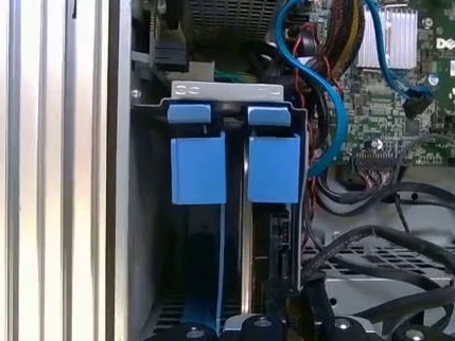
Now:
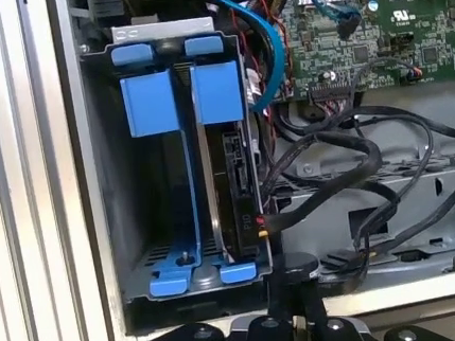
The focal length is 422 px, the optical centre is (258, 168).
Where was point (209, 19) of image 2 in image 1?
[278, 87]
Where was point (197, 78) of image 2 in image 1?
[254, 150]
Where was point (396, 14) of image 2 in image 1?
[454, 91]
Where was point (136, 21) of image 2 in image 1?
[193, 68]
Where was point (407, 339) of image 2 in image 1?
on the gripper
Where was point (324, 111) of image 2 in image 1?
[364, 180]
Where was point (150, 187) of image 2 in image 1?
[168, 233]
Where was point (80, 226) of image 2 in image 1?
[86, 258]
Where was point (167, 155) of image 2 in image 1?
hidden
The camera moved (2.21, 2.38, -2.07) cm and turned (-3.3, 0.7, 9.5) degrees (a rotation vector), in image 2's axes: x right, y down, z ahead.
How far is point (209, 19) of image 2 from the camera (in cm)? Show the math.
Same point in image 1: (278, 87)
Lens distortion: small
Without the rotation = (278, 87) rotated by (3.3, -0.7, -9.5) degrees = (257, 60)
Shift in x = 257 - 209 = 48 px
Pixels from centre = 257 - 258 = -1 px
Depth = (focal length × move right - pixels from centre × move ahead) / shift = (422 × 2.21 - (-1) × (-2.07)) / 48 = (932.62 - 2.07) / 48 = 930.55 / 48 = 19.4 cm
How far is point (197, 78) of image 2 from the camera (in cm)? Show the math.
Same point in image 1: (254, 150)
Lens distortion: small
Without the rotation = (254, 150) rotated by (3.3, -0.7, -9.5) degrees = (244, 127)
Shift in y = 127 - 78 = 49 px
Pixels from centre = 127 - 168 = -41 px
Depth = (focal length × move down - pixels from centre × move ahead) / shift = (422 × 2.38 - (-41) × (-2.07)) / 49 = (1004.36 - 84.87) / 49 = 919.49 / 49 = 18.8 cm
